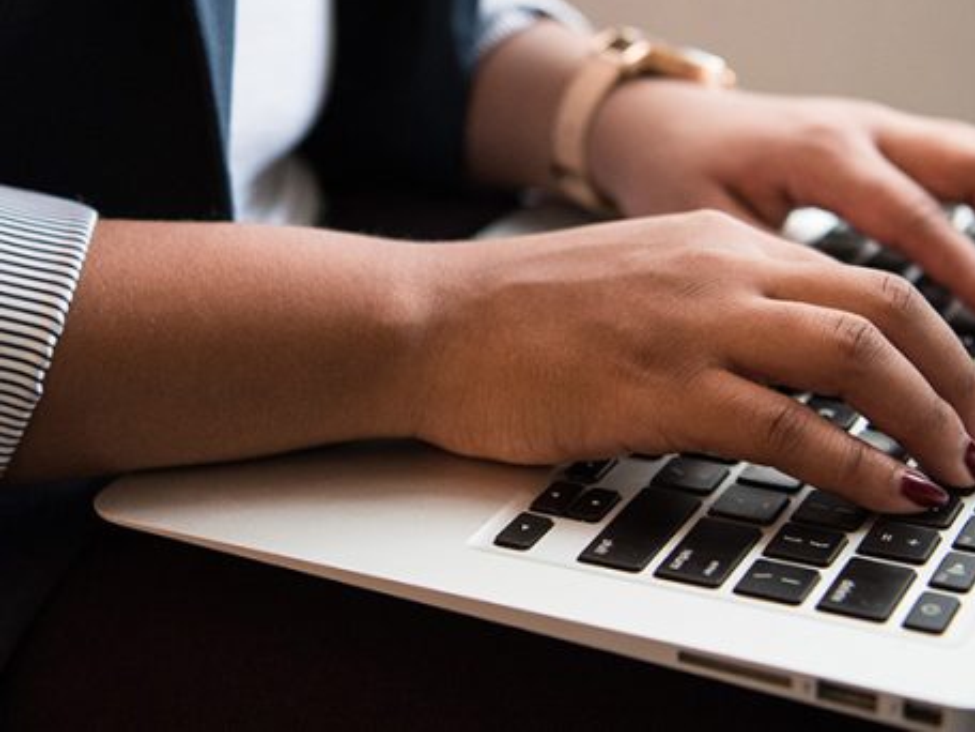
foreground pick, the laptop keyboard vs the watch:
laptop keyboard
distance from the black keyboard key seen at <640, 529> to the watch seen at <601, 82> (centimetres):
32.3
